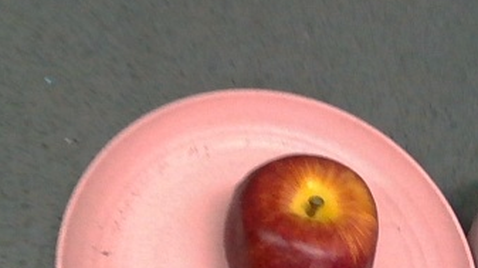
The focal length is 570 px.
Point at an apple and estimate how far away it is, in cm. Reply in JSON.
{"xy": [302, 226], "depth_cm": 25.9}
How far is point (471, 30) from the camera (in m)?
0.482
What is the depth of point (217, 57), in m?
0.417
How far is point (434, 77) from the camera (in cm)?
44.2
